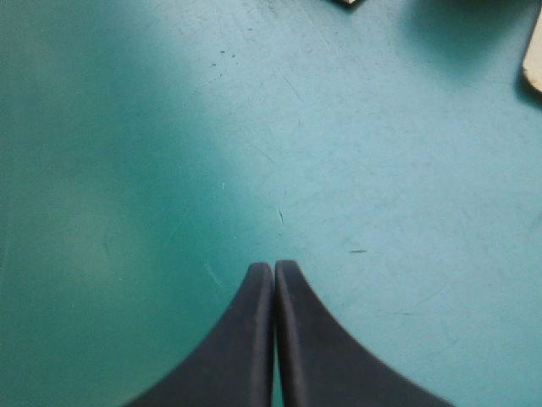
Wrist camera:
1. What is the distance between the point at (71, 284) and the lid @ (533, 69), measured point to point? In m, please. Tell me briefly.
The distance is about 0.330m.
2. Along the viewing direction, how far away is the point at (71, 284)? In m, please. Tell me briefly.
About 0.262m.
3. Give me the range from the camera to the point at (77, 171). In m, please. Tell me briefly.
About 0.301m from the camera.
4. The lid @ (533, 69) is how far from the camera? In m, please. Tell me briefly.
Around 0.282m.
